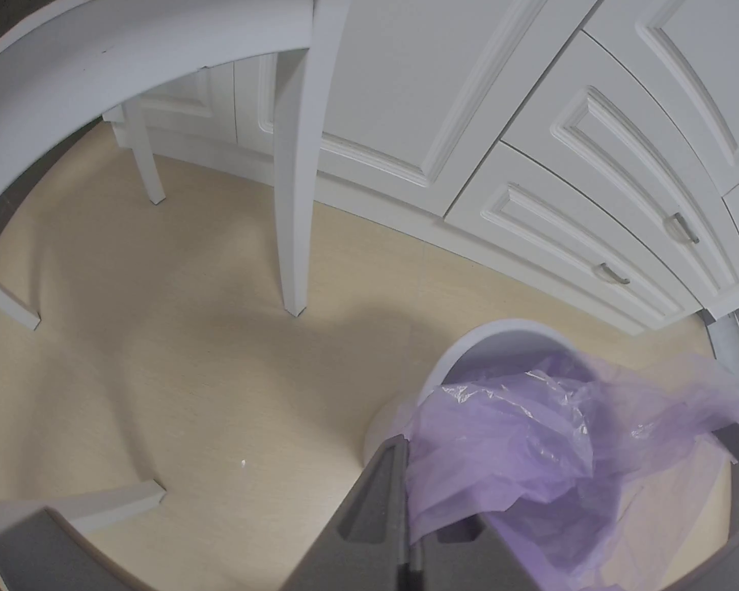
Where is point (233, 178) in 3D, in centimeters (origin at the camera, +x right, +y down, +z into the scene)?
(-28.7, -24.0, 50.2)

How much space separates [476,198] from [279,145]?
344 mm

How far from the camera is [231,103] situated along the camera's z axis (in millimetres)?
356

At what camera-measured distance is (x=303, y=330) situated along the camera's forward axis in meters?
0.399

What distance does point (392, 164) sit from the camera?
40.3 cm

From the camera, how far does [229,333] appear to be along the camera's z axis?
1.212 feet

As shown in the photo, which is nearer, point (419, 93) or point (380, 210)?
point (419, 93)

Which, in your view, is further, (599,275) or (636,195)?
(599,275)

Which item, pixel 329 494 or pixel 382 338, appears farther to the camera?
pixel 382 338

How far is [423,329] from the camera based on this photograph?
45.1 centimetres

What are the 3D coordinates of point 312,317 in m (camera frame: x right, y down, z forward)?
(-0.089, 0.034, 0.413)

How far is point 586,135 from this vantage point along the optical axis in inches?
9.92

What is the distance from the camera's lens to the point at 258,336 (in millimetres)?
378

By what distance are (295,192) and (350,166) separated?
10.19 inches

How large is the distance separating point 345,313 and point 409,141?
28.5 cm

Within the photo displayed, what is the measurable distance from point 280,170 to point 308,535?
41.0 cm

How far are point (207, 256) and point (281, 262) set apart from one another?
211mm

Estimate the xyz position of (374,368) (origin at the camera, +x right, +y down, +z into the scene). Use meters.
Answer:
(0.006, 0.112, 0.398)

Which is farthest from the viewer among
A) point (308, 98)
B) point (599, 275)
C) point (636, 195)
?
point (599, 275)

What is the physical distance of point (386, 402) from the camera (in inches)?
14.94

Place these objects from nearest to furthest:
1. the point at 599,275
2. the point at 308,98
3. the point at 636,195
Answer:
the point at 308,98
the point at 636,195
the point at 599,275

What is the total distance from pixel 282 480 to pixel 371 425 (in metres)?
0.142

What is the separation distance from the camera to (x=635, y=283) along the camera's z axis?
423 mm
